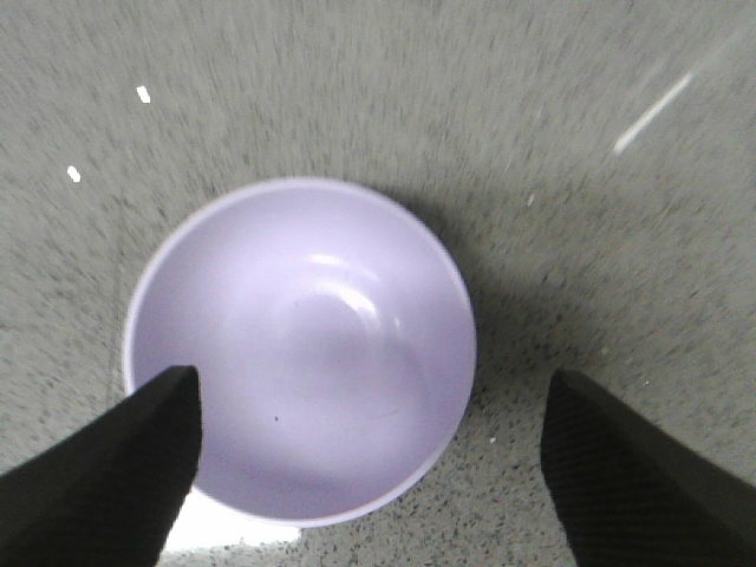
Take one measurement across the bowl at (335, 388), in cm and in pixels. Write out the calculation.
True size ≈ 13.2 cm
Opposite edges: (205, 207), (407, 489)
Size in pixels = sqrt((407 - 205)^2 + (489 - 207)^2) = 347 px
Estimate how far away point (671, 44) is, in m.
0.330
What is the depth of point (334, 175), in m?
0.294
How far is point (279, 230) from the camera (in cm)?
25.5
